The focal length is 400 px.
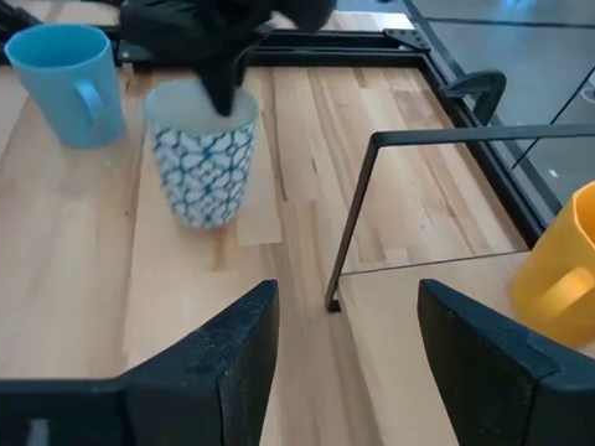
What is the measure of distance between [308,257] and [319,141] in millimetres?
169

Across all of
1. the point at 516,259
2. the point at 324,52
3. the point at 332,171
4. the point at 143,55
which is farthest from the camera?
the point at 324,52

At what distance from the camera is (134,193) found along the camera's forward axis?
40.6 centimetres

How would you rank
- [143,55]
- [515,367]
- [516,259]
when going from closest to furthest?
[515,367], [516,259], [143,55]

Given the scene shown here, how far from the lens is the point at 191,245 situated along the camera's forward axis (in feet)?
1.220

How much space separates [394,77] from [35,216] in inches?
19.23

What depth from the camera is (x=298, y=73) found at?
57.2cm

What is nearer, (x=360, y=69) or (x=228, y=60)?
(x=228, y=60)

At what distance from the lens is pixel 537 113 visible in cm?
212.9

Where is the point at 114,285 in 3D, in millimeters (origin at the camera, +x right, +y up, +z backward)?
(-153, -52, -341)

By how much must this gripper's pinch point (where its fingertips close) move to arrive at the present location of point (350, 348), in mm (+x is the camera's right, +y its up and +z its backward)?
(27, -83, -214)

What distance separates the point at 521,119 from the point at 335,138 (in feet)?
6.621

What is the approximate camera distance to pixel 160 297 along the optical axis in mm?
337

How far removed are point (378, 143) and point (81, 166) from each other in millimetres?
343

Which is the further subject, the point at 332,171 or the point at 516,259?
the point at 332,171

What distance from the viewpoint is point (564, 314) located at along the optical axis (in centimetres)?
25.2

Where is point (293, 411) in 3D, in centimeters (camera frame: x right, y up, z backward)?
(-0.3, -13.7, -28.8)

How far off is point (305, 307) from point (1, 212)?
11.56 inches

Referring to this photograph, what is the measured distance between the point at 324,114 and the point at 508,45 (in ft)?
8.950

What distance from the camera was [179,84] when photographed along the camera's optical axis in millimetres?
333

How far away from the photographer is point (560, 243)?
0.246m

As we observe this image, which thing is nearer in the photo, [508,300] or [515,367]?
[515,367]

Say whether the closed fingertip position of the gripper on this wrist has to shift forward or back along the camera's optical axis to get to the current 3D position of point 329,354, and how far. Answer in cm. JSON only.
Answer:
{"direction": "forward", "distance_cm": 20.9}

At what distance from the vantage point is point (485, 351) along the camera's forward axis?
0.231ft

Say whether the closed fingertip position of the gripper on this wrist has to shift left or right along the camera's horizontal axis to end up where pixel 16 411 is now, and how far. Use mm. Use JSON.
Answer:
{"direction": "left", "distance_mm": 40}

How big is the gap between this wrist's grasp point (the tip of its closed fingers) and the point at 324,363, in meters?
0.223

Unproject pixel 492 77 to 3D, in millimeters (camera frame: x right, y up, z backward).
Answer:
(267, 199, -531)
